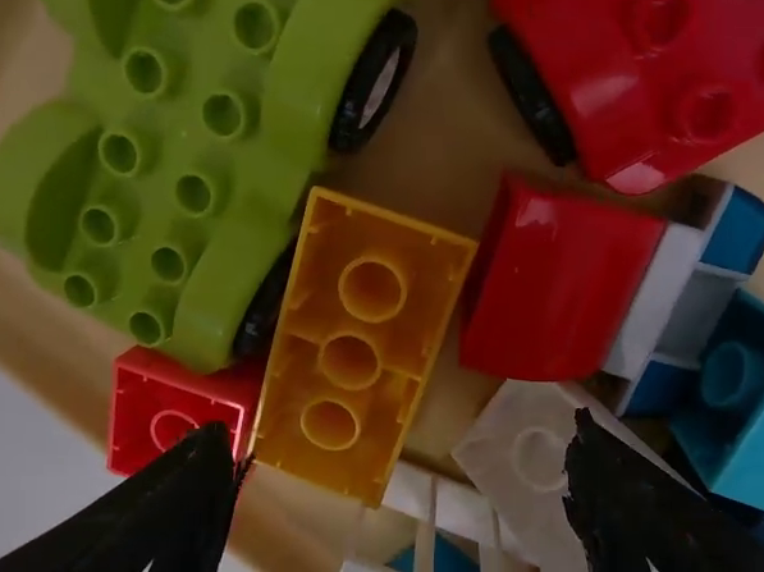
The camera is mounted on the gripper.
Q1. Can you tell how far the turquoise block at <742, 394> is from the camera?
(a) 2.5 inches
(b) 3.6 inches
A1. b

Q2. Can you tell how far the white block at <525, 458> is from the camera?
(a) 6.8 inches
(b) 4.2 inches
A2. b

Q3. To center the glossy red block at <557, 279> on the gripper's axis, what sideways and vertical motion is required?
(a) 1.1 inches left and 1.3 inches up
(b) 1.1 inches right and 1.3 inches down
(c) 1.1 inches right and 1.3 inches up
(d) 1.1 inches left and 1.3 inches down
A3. c

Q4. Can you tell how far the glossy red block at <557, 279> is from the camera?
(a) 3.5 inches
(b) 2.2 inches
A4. a

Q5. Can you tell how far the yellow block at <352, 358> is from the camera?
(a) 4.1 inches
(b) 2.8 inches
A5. a

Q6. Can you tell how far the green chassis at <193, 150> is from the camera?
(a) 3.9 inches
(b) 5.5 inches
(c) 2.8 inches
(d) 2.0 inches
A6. a

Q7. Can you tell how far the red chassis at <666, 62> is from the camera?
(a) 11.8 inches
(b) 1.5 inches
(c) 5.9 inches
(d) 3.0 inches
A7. d

